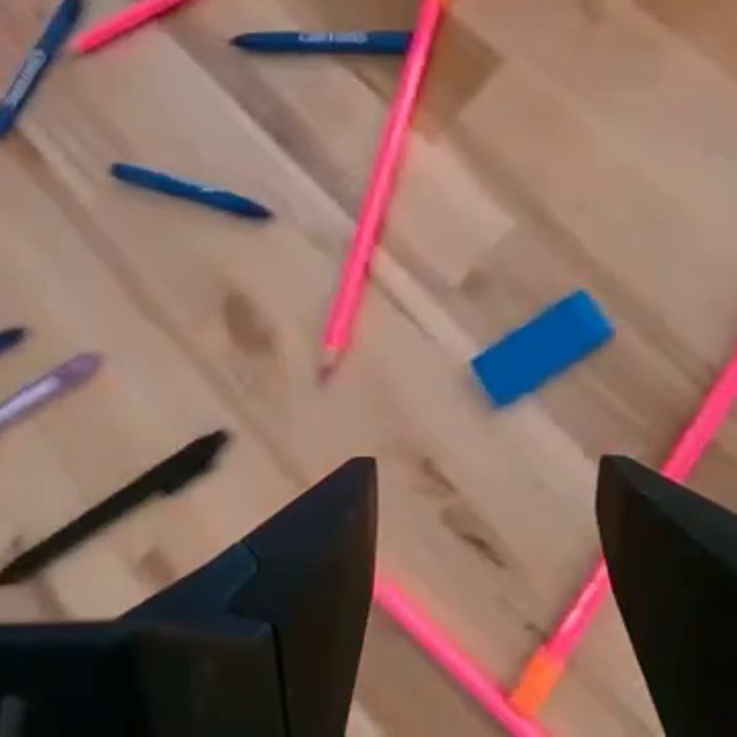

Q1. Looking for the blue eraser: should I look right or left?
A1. right

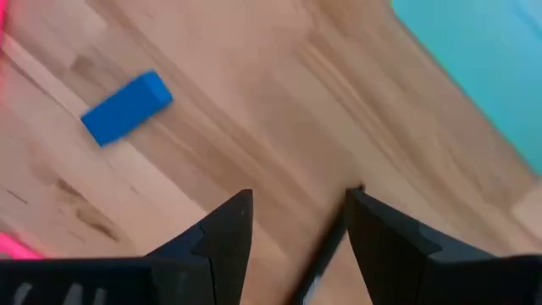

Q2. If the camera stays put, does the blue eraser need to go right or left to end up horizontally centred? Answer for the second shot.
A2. right

